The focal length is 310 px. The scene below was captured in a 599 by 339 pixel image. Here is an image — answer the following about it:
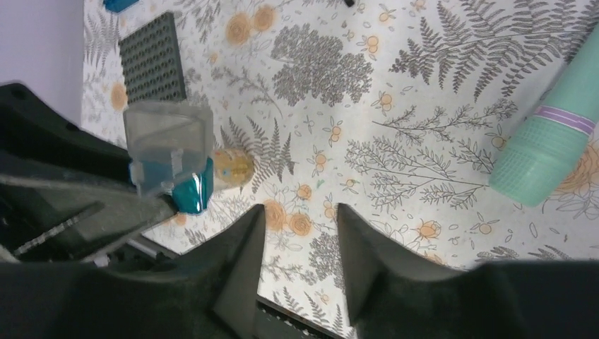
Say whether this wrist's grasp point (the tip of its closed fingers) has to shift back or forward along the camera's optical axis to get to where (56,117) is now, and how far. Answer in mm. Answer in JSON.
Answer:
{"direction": "forward", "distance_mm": 34}

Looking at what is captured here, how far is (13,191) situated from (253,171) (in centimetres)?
25.4

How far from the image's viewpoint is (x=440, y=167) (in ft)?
0.931

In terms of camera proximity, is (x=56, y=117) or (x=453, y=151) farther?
(x=453, y=151)

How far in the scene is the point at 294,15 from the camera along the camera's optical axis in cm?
34.4

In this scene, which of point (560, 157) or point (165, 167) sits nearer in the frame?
point (165, 167)

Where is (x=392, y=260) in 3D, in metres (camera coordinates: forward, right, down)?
(0.079, 0.023, 0.023)

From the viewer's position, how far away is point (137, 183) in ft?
0.509

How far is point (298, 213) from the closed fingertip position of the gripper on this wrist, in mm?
218

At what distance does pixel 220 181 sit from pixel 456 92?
257 millimetres

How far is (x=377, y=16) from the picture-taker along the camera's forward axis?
299mm

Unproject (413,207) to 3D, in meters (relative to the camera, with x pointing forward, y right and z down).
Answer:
(0.299, 0.109, 0.034)

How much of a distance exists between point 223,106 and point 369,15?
0.213 m

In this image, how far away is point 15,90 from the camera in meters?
0.177

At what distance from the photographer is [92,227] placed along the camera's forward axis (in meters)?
0.163

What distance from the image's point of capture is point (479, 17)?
258 millimetres

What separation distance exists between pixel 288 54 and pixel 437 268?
32.6 cm

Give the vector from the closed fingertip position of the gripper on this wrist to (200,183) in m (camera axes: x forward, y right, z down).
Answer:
(0.008, -0.052, -0.013)

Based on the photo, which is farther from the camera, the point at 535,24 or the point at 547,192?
the point at 535,24

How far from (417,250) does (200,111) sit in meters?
0.247

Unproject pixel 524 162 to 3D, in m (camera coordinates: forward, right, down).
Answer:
(0.216, 0.159, -0.007)

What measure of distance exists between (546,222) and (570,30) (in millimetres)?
150

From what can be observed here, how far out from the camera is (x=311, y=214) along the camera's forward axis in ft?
1.169

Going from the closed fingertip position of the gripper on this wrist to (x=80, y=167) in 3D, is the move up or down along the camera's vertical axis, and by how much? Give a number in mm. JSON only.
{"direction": "up", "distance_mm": 22}

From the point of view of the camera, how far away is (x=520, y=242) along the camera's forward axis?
10.16 inches

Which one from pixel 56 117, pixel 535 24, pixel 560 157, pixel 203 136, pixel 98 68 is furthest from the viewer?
pixel 98 68

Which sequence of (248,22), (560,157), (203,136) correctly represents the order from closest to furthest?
(203,136)
(560,157)
(248,22)
